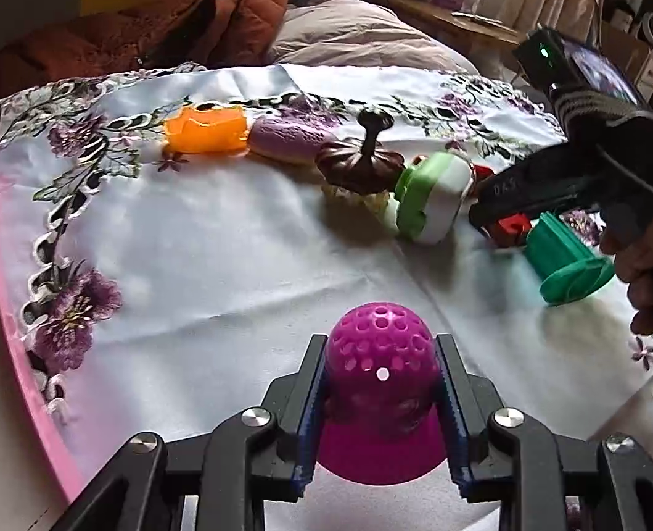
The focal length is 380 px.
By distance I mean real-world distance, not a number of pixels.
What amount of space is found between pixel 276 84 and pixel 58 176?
251 millimetres

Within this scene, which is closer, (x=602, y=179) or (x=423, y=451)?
(x=423, y=451)

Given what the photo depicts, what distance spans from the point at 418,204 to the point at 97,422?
207 mm

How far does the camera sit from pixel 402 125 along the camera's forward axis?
371 mm

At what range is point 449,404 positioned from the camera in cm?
8.3

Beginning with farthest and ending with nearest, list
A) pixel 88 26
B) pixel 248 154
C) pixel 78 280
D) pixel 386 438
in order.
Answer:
1. pixel 88 26
2. pixel 248 154
3. pixel 78 280
4. pixel 386 438

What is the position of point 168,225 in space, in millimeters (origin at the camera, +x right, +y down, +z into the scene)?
(-99, -24, 221)

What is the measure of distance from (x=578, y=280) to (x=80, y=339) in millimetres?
290

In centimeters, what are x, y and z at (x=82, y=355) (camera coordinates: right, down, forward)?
(-12.0, 4.4, 15.3)

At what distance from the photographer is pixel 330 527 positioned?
122 mm

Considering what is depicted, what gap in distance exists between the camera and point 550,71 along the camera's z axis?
0.511 feet

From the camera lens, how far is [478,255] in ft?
0.81

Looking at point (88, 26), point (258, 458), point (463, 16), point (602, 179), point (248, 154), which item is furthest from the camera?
point (463, 16)

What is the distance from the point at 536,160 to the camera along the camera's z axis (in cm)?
16.0

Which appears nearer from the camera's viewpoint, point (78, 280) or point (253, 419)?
point (253, 419)

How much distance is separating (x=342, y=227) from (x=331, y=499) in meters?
0.16

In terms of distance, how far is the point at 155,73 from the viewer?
38.8 centimetres

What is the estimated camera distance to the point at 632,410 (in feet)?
0.54

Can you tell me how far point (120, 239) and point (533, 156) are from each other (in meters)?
0.23

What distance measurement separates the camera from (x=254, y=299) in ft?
0.64

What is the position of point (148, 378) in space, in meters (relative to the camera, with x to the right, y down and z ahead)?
(-0.082, 0.051, 0.154)

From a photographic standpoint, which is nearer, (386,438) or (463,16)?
(386,438)

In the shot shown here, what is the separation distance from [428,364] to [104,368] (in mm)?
145
